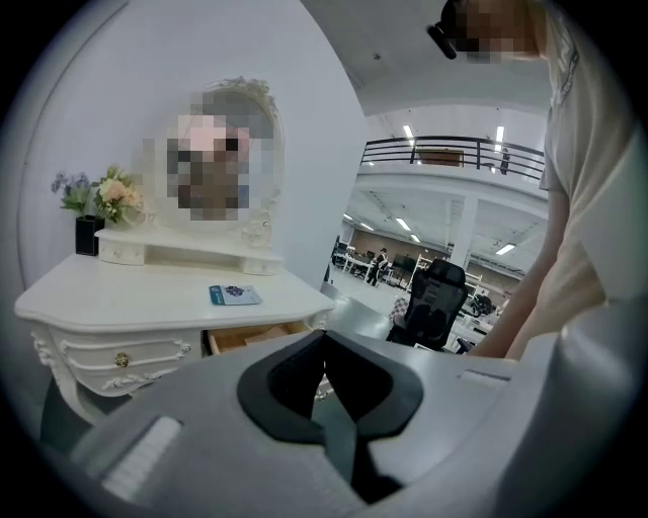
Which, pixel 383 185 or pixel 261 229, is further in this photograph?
pixel 383 185

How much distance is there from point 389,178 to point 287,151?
10.132 feet

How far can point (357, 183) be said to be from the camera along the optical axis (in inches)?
145.92

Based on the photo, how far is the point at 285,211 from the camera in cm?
83.4

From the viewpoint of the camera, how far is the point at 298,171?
0.806 meters

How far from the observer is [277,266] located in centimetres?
75.2

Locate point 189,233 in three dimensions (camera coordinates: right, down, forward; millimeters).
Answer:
(-567, -97, 517)

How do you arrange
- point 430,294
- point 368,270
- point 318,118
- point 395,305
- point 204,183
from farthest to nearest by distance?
1. point 368,270
2. point 395,305
3. point 430,294
4. point 318,118
5. point 204,183

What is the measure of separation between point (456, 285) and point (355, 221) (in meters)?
4.833

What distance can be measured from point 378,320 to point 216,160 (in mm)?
3259

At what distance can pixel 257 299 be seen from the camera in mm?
468

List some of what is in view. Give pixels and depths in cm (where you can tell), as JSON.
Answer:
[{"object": "knob", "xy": [122, 358]}, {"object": "open drawer", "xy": [254, 335], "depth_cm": 42.3}]

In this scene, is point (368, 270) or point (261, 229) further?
point (368, 270)

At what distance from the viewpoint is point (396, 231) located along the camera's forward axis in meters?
5.631

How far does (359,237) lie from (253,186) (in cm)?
552.1

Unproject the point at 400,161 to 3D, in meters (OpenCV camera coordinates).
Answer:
(1.829, -2.308, 3.148)

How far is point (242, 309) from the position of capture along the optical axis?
0.396m

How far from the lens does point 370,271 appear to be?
5.924 m
